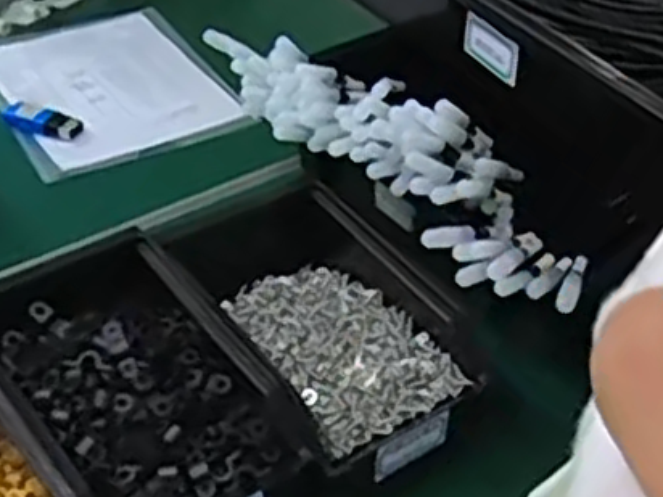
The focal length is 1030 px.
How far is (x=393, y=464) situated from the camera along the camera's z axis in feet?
1.65

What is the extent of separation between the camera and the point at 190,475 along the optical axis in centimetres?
49.0

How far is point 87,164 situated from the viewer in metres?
0.75

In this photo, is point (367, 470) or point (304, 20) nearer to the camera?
point (367, 470)

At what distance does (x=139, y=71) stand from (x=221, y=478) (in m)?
0.46

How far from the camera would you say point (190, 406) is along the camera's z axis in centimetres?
50.9

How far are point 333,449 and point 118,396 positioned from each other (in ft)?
0.35

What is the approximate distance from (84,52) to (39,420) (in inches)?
18.70

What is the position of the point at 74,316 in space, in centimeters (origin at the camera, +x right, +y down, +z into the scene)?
(-13.1, 3.4, 54.5)

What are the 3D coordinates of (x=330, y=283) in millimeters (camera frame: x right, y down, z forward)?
(0, 20, 587)

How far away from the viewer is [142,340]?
52.6 cm

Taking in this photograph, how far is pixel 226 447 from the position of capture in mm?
500

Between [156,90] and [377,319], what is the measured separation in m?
0.35

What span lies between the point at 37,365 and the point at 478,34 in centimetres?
32.8

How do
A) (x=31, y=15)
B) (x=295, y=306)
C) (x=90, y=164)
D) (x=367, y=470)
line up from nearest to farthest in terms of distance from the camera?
(x=367, y=470)
(x=295, y=306)
(x=90, y=164)
(x=31, y=15)

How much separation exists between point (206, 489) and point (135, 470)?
34 millimetres

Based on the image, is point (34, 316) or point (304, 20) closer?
point (34, 316)

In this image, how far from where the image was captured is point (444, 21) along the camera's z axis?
660 millimetres

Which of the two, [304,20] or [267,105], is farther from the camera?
[304,20]

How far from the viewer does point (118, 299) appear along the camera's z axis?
1.799 feet

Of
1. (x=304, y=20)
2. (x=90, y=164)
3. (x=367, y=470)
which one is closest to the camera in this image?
(x=367, y=470)

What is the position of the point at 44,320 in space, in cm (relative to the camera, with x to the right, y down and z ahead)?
(-14.5, 3.7, 54.4)

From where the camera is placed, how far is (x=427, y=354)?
1.756 ft
